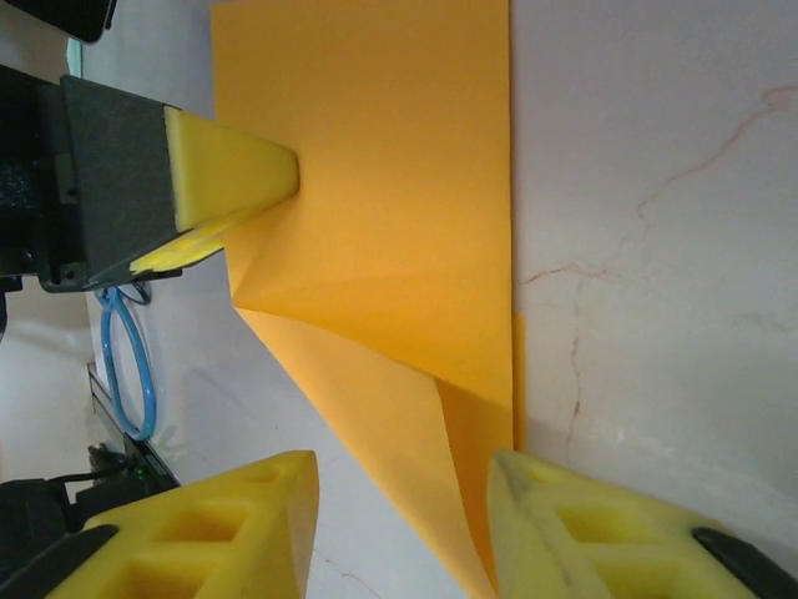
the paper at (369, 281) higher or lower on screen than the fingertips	Higher.
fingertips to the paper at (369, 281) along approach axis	7.4 cm.
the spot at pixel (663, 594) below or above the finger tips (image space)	Below.
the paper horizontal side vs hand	Left.
